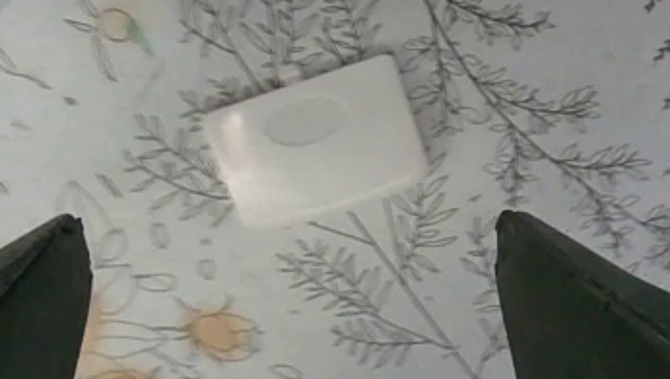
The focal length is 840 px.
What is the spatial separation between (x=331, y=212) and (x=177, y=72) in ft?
0.173

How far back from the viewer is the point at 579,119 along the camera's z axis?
0.678ft

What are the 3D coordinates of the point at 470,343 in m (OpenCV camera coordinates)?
(0.037, 0.042, 0.237)

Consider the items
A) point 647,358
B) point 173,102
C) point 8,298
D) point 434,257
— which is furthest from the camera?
point 434,257

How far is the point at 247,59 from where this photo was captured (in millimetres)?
198

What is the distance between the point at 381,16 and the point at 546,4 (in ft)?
0.125

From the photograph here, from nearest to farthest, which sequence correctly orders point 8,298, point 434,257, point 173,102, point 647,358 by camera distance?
point 647,358, point 8,298, point 173,102, point 434,257

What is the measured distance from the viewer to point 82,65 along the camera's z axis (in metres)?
0.198

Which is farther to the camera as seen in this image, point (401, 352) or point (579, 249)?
point (401, 352)

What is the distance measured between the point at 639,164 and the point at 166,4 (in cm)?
12.3

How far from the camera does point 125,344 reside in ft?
0.775

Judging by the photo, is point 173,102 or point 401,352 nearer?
point 173,102

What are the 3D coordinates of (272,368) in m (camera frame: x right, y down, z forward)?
(-0.018, 0.050, 0.240)

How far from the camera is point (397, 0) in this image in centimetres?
19.2

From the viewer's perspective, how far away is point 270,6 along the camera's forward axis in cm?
19.2

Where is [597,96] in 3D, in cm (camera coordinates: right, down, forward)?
(6.3, -2.3, 20.4)

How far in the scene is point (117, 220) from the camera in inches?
8.58

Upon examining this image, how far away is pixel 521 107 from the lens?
0.673 ft

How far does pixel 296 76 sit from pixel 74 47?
0.053m

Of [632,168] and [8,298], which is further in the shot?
[632,168]

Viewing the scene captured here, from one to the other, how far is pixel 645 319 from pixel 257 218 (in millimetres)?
133

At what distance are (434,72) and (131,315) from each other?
0.106 metres

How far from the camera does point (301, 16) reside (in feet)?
0.635
